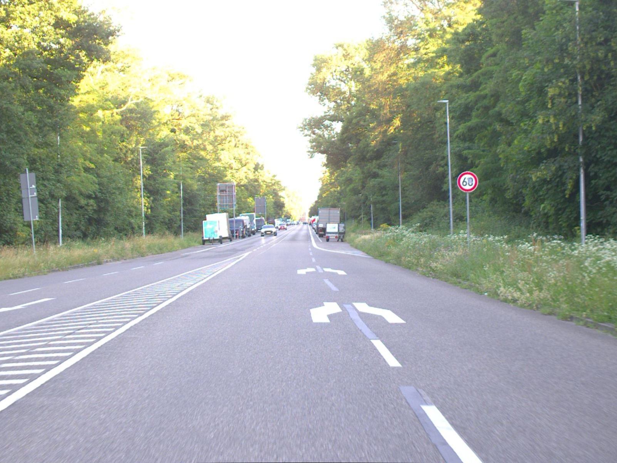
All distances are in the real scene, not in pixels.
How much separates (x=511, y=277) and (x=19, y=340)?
14.9 meters

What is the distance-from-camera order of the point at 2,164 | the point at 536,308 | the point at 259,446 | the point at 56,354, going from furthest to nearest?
the point at 2,164 > the point at 536,308 > the point at 56,354 > the point at 259,446

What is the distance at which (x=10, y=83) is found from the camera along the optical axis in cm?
5831

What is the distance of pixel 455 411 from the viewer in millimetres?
11218

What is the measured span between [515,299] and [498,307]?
724 mm

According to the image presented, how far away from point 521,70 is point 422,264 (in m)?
11.3

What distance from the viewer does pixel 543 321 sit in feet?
71.1

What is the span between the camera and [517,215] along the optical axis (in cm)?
6324

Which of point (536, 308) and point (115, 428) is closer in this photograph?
point (115, 428)

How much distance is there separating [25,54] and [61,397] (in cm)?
6200

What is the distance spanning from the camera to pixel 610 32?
144ft

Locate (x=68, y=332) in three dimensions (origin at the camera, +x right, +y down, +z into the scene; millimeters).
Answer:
(-3588, 1487, 19697)

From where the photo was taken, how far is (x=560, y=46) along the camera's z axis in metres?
44.8

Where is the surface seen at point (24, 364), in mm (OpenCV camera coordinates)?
(-3230, 1495, 15019)

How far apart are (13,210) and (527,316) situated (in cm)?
4549

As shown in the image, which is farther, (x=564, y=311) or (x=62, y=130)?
(x=62, y=130)

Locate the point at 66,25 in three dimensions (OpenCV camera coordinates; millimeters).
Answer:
(-11081, -9354, 60270)

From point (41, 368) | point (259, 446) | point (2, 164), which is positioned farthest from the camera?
point (2, 164)

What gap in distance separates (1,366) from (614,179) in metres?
30.4

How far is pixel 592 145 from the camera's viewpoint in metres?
42.4

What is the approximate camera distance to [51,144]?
75.0 m

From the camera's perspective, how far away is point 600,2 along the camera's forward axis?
43816 millimetres

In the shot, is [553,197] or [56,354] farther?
[553,197]
